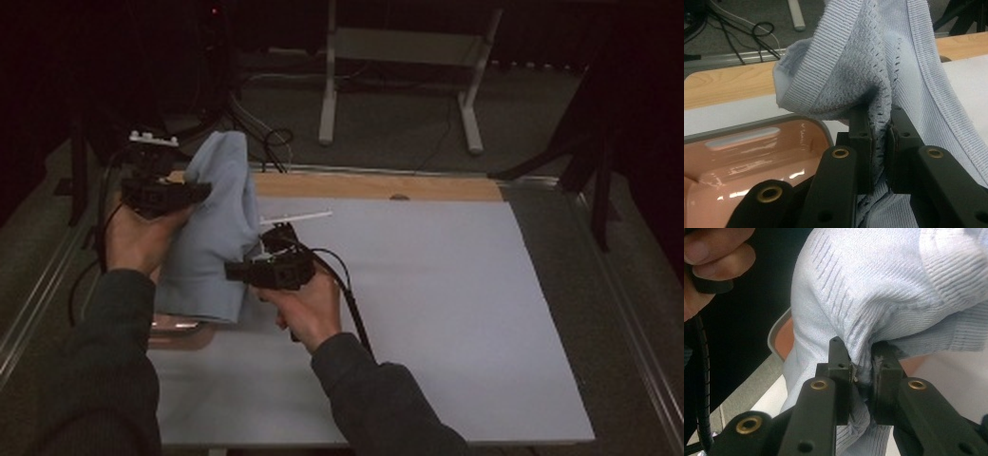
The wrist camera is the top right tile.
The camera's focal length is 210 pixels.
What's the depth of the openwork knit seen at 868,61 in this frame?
Roughly 8.9cm.
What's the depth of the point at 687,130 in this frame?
Roughly 33.1cm.
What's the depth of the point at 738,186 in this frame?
Roughly 29.2cm.
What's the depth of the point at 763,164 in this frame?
Roughly 30.8cm.
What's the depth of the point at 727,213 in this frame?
Roughly 27.5cm.
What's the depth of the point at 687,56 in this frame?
Roughly 115.9cm.
